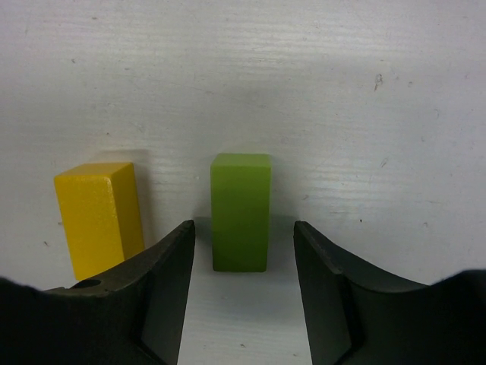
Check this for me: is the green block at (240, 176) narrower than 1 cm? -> nope
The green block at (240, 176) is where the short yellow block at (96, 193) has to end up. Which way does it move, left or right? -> right
